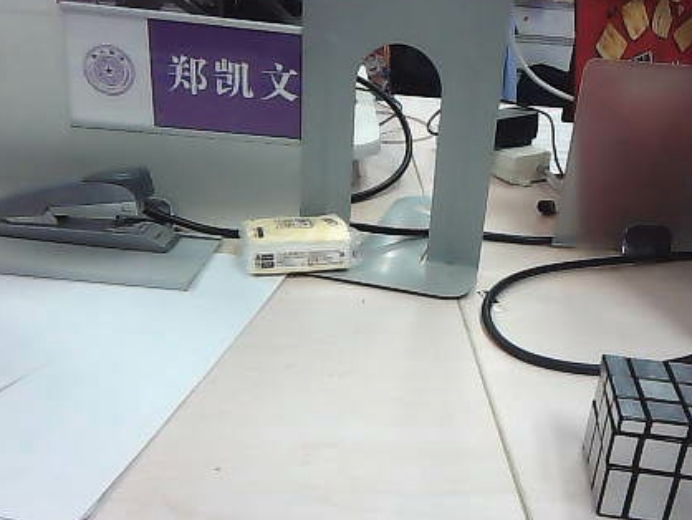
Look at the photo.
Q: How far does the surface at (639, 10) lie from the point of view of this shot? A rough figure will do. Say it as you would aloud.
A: Twenty-six inches
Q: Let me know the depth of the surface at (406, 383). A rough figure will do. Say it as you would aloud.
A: Eighteen inches
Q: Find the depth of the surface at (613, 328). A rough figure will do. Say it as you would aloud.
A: Twenty-one inches
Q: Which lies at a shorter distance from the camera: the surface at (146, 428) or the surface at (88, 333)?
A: The surface at (146, 428)
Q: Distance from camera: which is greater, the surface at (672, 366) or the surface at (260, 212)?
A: The surface at (260, 212)
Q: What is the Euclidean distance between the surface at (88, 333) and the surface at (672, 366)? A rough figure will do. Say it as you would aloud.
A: Fourteen inches
